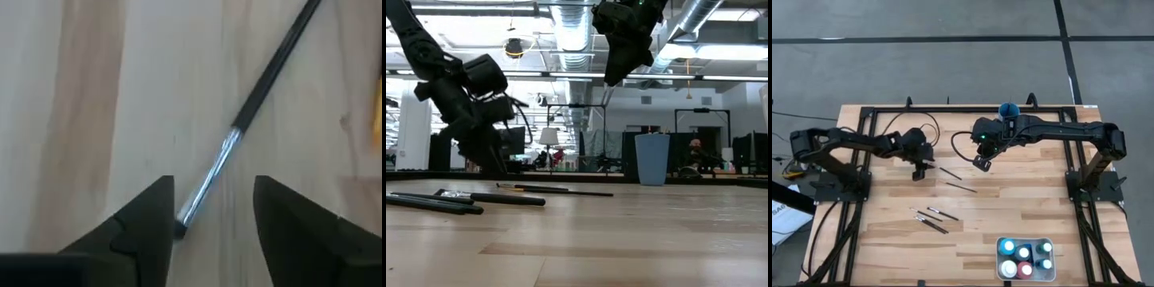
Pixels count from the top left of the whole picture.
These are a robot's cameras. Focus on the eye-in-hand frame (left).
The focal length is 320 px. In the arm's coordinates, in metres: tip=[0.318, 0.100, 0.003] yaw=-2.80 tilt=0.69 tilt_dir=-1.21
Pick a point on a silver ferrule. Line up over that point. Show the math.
Silver ferrule: at (214, 169)
Going straight down, the gripper lands at: (218, 198)
Gap right in the image ≈ -0.001 m
Gap up in the image ≈ 0.011 m
Image right, in the arm's axes = (cos(yaw), sin(yaw)) = (cos(-2.80), sin(-2.80)) = (-0.942, -0.335)
Image up, in the arm's axes = (-sin(yaw), cos(yaw)) = (0.335, -0.942)
Move = gap right × image right + gap up × image up = -0.001 × (-0.942, -0.335) + 0.011 × (0.335, -0.942) = (0.005, -0.010) m
Target = tip + move = (0.318, 0.100) + (0.005, -0.010) = (0.323, 0.090) m
Length of the move = √(0.005² + (-0.010)²) = 0.011 m
Lined up already (within 0.02 m)? 0.011 < 0.02, so yes
